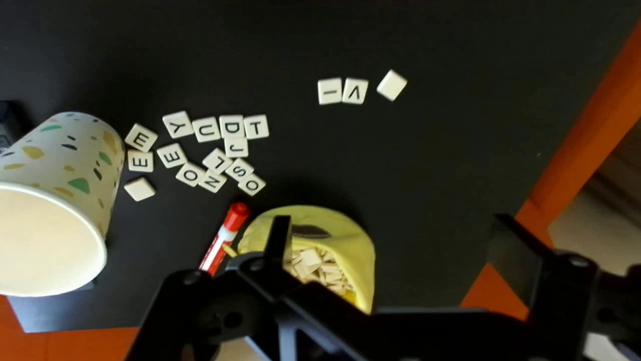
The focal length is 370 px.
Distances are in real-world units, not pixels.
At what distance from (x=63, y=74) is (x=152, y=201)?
12.4 centimetres

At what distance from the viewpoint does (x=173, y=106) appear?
284 mm

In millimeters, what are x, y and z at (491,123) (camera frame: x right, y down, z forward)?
(158, -56, 345)

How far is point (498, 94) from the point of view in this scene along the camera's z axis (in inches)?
12.87

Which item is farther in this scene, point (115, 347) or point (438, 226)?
point (115, 347)

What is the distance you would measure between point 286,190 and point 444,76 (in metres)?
0.174

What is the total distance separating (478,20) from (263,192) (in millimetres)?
232

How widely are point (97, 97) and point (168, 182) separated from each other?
88mm

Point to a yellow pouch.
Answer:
(353, 233)

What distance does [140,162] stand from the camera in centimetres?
30.6

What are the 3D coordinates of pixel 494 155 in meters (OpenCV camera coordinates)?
(0.172, -0.028, 0.369)

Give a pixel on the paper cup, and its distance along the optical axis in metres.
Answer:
[64,160], 0.222 metres

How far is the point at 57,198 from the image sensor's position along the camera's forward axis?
197 mm

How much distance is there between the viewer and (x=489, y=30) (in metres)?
0.290

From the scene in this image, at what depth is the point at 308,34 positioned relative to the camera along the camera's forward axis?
268 millimetres

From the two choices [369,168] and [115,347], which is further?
[115,347]

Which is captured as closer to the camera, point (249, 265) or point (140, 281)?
point (249, 265)

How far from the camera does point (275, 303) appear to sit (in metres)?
0.096

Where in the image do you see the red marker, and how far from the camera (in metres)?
[217, 249], 0.360 metres

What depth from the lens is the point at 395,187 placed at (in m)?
0.374
